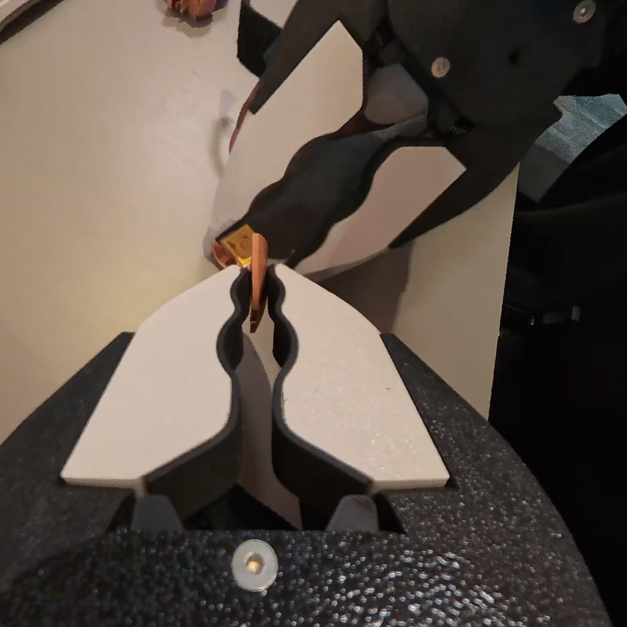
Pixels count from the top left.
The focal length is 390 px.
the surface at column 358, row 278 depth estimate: 21.4 centimeters
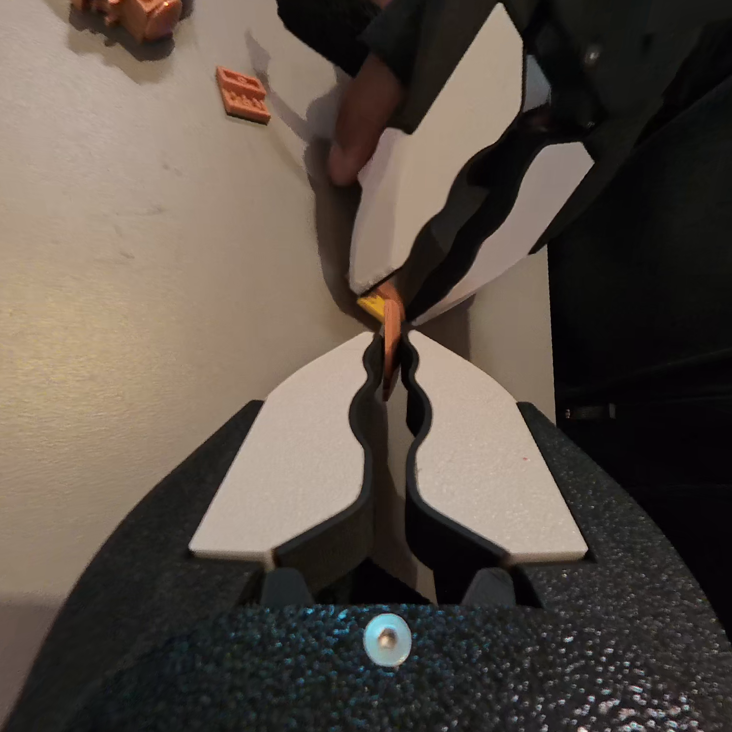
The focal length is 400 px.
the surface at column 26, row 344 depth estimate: 10.1 centimeters
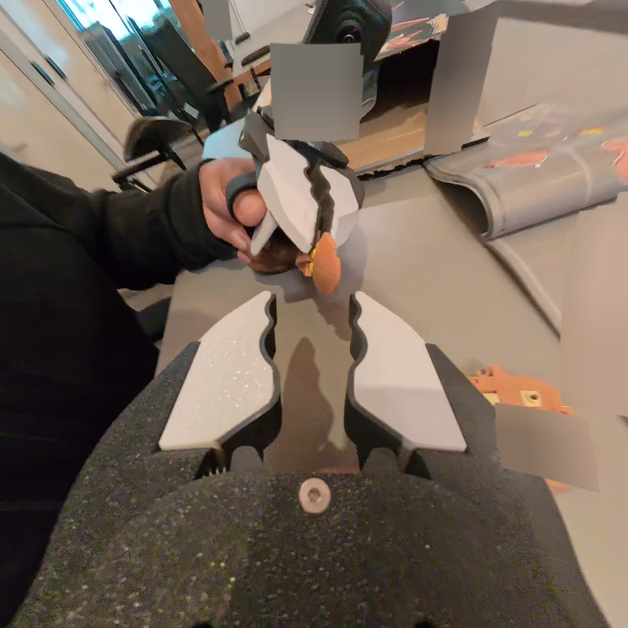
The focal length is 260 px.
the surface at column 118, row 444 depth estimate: 6.1 centimeters
